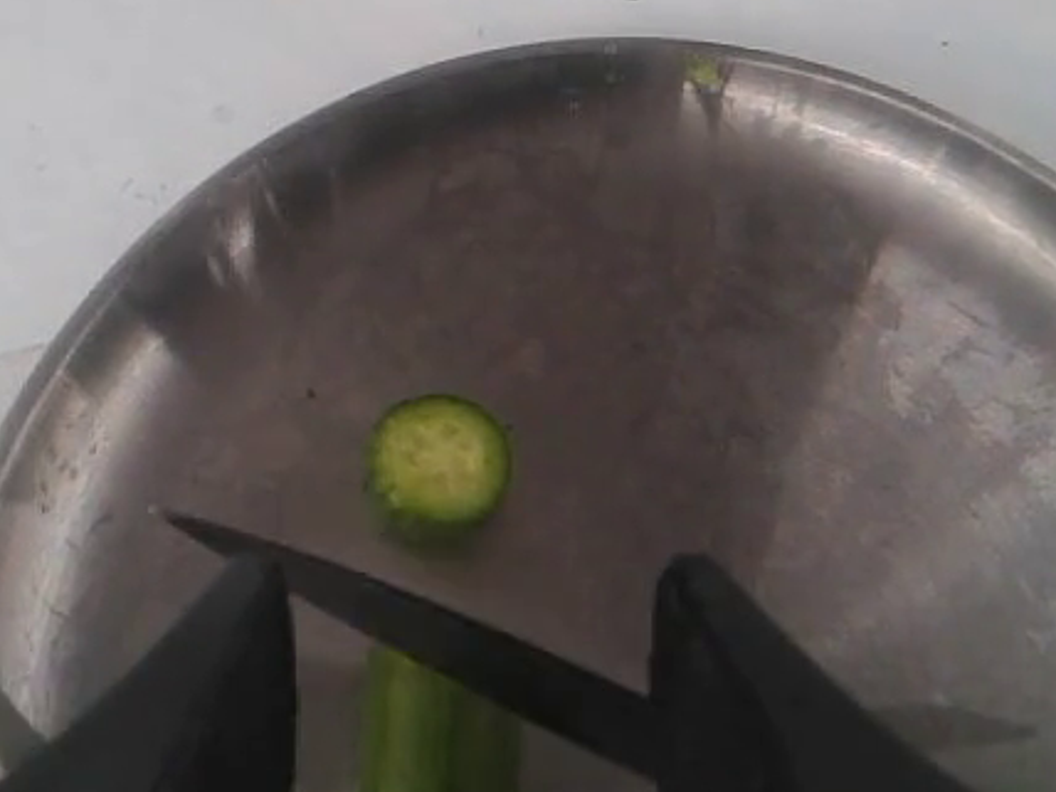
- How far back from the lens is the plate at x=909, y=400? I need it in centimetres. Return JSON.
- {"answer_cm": 24.1}
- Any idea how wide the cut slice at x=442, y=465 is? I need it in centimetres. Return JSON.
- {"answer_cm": 2.5}
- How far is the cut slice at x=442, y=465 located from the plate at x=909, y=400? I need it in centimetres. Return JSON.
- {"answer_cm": 9.9}
